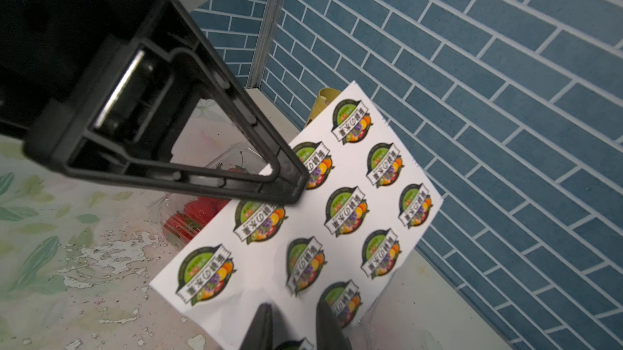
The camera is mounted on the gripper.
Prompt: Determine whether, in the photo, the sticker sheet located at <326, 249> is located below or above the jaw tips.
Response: Above.

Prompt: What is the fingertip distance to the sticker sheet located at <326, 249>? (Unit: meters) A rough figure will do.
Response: 0.03 meters.

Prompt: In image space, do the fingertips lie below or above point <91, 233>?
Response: Below.

